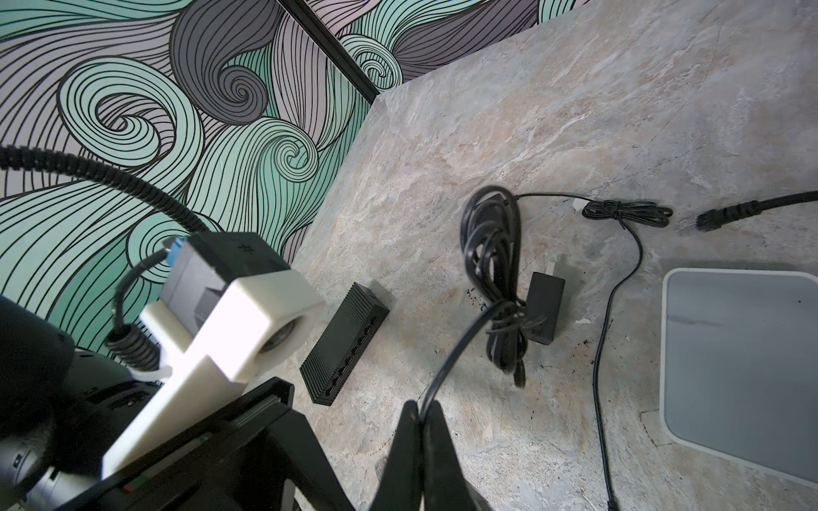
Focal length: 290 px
From which side of the photo should a sideways-moving cover start so that the black adapter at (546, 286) stays visible longer than the black ribbed switch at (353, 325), left or right? Return JSON.
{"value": "left"}
If someone denied that the black adapter is farther from the camera than the black ribbed switch, would they be wrong or right? Return JSON.
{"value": "right"}
If the true camera distance of the black ribbed switch were mistakenly recorded as the distance of the black adapter, would the recorded value for the black adapter be too low or too high? Return JSON.
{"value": "too high"}
Copying the photo's arrangement of the black adapter and the black ribbed switch onto a shelf, which side would the black adapter occupy, right or left? Return JSON.
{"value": "right"}
